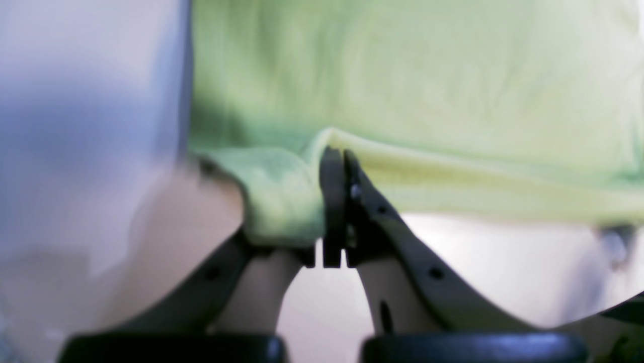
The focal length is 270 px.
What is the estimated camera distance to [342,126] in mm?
179

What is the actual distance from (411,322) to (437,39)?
8.08 inches

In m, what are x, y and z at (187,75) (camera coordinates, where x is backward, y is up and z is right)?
(-0.153, 0.061, -0.079)

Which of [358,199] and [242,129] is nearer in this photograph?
[358,199]

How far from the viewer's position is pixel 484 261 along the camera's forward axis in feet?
0.805

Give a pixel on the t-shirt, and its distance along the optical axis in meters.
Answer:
(413, 92), 0.197 meters

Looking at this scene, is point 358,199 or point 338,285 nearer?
point 358,199

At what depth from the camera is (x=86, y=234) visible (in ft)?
0.476

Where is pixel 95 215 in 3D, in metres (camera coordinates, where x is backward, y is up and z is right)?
(-0.145, -0.016, -0.125)

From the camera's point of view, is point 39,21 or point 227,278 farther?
point 39,21

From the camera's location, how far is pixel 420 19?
0.196m

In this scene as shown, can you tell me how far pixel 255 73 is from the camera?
15.9cm

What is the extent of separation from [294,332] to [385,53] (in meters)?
0.205

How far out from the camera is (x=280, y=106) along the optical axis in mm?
164

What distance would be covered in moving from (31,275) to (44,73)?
4.04 inches

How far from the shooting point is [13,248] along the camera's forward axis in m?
0.135

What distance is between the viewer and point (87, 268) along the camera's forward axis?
147 mm

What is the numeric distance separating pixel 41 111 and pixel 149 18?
0.234ft
